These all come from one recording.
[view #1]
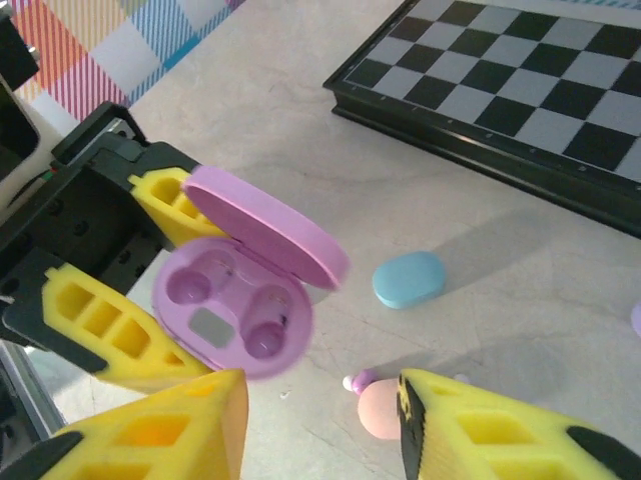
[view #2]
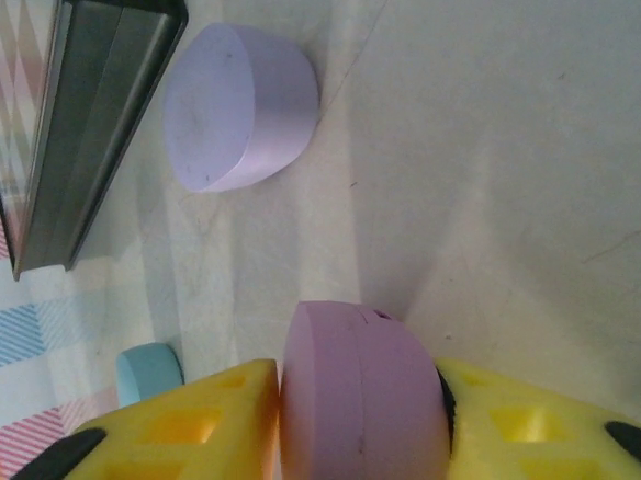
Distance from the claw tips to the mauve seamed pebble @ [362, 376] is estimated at 2 cm.
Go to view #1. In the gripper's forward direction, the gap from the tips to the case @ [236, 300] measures 4 cm.
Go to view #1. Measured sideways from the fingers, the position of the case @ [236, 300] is 3 cm left.
